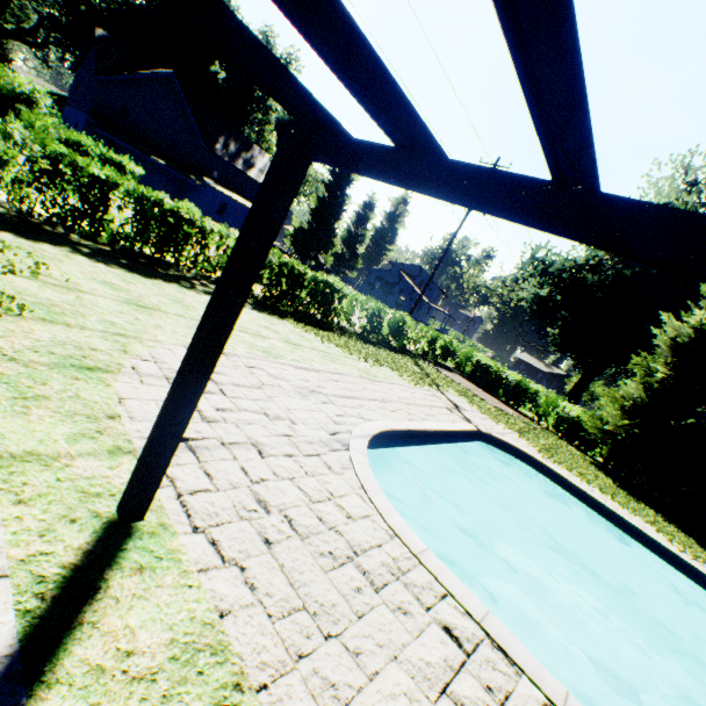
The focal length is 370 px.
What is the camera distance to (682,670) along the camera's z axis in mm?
9613

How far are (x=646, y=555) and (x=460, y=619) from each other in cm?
1046

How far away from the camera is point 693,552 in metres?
11.2

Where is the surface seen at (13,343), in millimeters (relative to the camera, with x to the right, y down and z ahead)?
(-3727, -103, 4093)

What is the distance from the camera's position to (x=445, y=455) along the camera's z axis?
11.1 metres

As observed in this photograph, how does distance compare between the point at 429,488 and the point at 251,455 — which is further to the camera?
the point at 429,488

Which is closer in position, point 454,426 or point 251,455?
point 251,455

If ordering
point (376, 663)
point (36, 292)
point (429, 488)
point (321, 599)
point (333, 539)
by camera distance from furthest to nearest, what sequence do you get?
point (429, 488) → point (36, 292) → point (333, 539) → point (321, 599) → point (376, 663)

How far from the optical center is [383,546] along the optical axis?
4.04 m

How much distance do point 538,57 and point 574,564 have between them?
14270 mm

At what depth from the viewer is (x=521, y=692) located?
10.3 ft

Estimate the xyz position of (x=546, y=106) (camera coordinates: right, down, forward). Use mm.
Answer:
(522, -665, 1014)

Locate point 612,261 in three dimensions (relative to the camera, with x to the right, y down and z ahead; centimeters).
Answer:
(2194, -766, 3147)

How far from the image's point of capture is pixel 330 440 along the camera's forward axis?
19.0 ft

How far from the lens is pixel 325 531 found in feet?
12.4

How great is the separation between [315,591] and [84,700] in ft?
5.34

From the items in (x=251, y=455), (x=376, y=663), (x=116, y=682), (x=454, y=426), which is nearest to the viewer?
(x=116, y=682)

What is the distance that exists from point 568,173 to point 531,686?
4.18 metres

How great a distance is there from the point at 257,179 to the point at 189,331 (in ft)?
156

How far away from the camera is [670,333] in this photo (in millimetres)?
17890

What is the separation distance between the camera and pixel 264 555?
3124 mm

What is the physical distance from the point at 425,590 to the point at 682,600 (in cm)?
1101

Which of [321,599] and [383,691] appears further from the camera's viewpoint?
[321,599]
